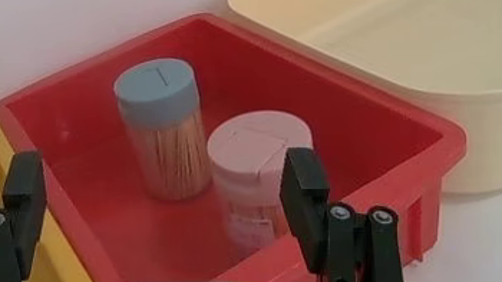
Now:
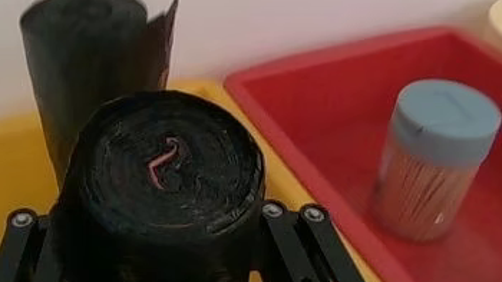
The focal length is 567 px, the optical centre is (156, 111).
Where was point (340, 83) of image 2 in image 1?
[108, 84]
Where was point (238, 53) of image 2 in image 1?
[10, 81]
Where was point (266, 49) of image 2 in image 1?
[35, 72]
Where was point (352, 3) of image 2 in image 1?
[102, 16]
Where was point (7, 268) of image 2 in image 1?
on the gripper
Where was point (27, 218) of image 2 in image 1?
on the gripper
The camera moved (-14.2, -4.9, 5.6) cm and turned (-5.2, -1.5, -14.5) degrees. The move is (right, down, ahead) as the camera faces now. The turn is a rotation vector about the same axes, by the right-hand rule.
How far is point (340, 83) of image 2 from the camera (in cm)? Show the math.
Match in image 1: (108, 84)
Lens distortion: small
Without the rotation = (108, 84) rotated by (5.2, 1.5, 14.5) degrees = (137, 23)
Disparity in x = 137 - 340 = -203 px
Pixels from centre = 137 - 156 = -19 px
Depth = (focal length * move right - pixels from centre * move ahead) / disparity = (567 * (-14.2) - (-19) * 5.6) / (-203) = (-8051.4 - (-106.4)) / (-203) = -7945 / (-203) = 39.1 cm
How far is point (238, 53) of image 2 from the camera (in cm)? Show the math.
Match in image 1: (10, 81)
Lens distortion: small
Without the rotation = (10, 81) rotated by (5.2, 1.5, 14.5) degrees = (43, -4)
Disparity in x = 43 - 238 = -195 px
Pixels from centre = 43 - 156 = -113 px
Depth = (focal length * move right - pixels from centre * move ahead) / disparity = (567 * (-14.2) - (-113) * 5.6) / (-195) = (-8051.4 - (-632.8)) / (-195) = -7418.6 / (-195) = 38.0 cm
